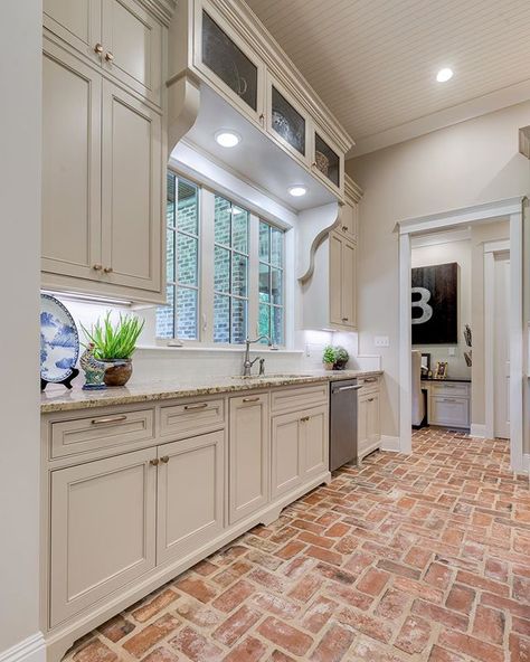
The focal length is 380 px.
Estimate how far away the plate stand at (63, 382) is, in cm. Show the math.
Edge pixels: (40, 386), (79, 373)
Actual span: about 20.5 cm
Span in pixels = sqrt((79 - 40)^2 + (386 - 373)^2) = 41 px
Depth = focal length * actual span / span in pixels = 380 * 20.5 / 41 = 190.0 cm
